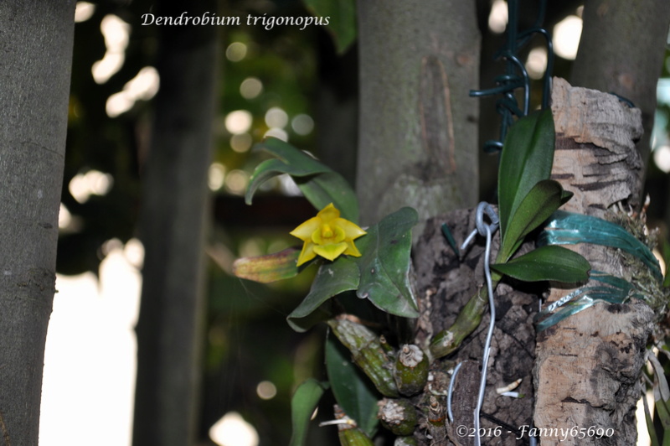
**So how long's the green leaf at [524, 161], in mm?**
82 mm

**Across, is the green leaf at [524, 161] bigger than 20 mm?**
yes

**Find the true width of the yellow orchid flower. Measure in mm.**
48 mm

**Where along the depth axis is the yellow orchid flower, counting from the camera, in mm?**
612 mm

